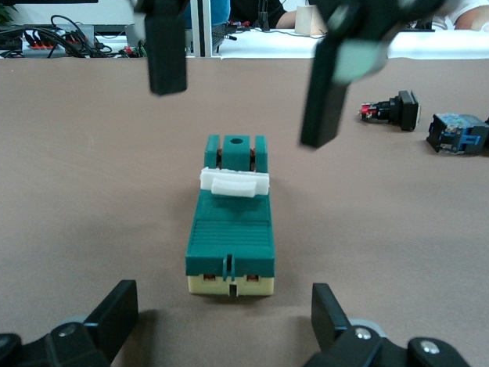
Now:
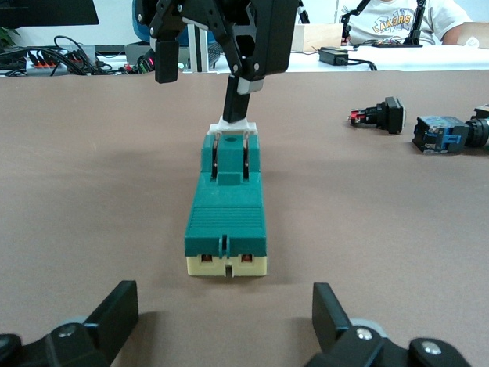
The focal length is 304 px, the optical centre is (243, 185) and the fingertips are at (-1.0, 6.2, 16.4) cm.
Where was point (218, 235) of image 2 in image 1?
[222, 255]
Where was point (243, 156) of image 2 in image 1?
[250, 160]
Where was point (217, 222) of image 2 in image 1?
[221, 238]
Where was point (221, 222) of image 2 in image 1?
[225, 239]
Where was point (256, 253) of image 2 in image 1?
[262, 274]
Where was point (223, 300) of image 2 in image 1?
[226, 322]
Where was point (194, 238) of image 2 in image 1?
[196, 257]
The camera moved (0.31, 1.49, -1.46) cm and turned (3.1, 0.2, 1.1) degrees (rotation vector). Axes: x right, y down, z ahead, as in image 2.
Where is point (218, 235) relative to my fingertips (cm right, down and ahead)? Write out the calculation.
Same point in image 1: (222, 255)
Lens distortion: small
With the camera's turn undone = (222, 255) rotated by (-3.1, -0.2, -1.1) degrees = (222, 273)
Shift in y = 273 − 235 = 38 px
Pixels from centre = 273 − 185 = 88 px
Depth = (focal length × move down − pixels from centre × move ahead) ÷ shift = (304 × 1.49 − 88 × (-1.46)) ÷ 38 = (452.96 − (-128.48)) ÷ 38 = 581.44 ÷ 38 = 15.3 cm
Right of the camera = (x − centre x) × depth ÷ focal length = (218 − 243) × 15.3 ÷ 304 = -1.3 cm
Down from the camera = (y − centre y) × depth ÷ focal length = (235 − 185) × 15.3 ÷ 304 = 2.5 cm
From the fingertips = (right, down, depth) − fingertips = (-1.3, 2.5, 15.3) − (-1.0, 6.2, 16.4) = (-0.3, -3.7, -1.1) cm
Between the fingers? no
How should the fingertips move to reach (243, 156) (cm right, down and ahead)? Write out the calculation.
Same point in image 1: (250, 160)
Lens distortion: small
With the camera's turn undone = (250, 160) rotated by (-3.1, -0.2, -1.1) degrees = (249, 176)
Shift in y = 176 − 156 = 20 px
Pixels from centre = 176 − 185 = -9 px
Depth = (focal length × move down − pixels from centre × move ahead) ÷ shift = (304 × 1.49 − (-9) × (-1.46)) ÷ 20 = (452.96 − 13.14) ÷ 20 = 439.82 ÷ 20 = 22.0 cm
Right of the camera = (x − centre x) × depth ÷ focal length = (243 − 243) × 22.0 ÷ 304 = 0.0 cm
Down from the camera = (y − centre y) × depth ÷ focal length = (156 − 185) × 22.0 ÷ 304 = -2.1 cm
From the fingertips = (right, down, depth) − fingertips = (0.0, -2.1, 22.0) − (-1.0, 6.2, 16.4) = (1.0, -8.3, 5.6) cm
Between the fingers? no
